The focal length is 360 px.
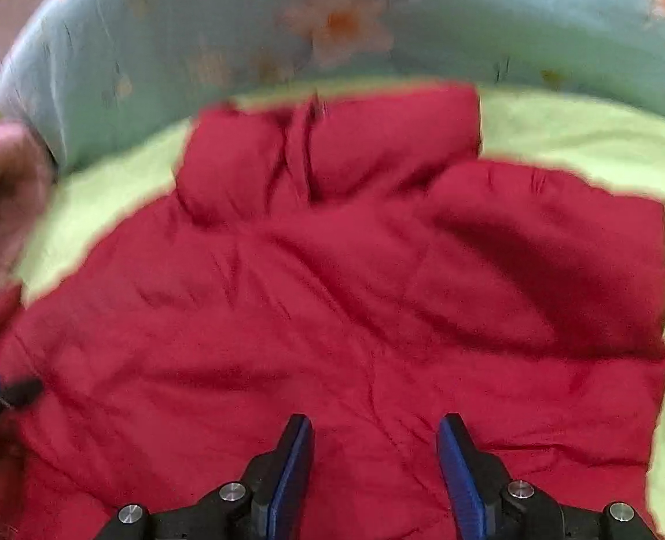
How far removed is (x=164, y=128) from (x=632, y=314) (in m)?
0.502

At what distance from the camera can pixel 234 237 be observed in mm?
200

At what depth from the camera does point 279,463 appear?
83 millimetres

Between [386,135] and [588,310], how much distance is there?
0.170 meters

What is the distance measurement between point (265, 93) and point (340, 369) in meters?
0.327

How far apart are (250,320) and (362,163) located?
0.127 m

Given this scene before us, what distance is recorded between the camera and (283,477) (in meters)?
0.079

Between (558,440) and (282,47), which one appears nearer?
(558,440)

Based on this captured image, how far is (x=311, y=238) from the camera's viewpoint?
0.563 ft

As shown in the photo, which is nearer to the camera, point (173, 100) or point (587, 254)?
point (587, 254)

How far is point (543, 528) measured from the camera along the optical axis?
0.049 m

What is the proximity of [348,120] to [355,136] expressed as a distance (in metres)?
0.019

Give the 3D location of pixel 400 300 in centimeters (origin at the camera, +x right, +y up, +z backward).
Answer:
(2.8, -1.2, -14.3)

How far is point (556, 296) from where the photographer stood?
11.2 centimetres

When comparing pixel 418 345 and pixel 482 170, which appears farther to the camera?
pixel 482 170

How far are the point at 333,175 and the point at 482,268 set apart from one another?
0.437 feet

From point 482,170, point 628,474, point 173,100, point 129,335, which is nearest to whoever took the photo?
point 628,474

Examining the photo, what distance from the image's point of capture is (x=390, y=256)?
5.84 inches

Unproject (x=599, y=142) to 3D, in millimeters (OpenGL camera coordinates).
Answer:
(222, 123, -231)

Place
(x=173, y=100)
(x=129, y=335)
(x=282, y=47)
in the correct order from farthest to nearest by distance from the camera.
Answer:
(x=173, y=100)
(x=282, y=47)
(x=129, y=335)

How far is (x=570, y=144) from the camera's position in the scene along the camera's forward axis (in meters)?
0.243

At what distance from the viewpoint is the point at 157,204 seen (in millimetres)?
306

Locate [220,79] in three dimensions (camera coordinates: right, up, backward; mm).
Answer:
(-128, 218, -347)
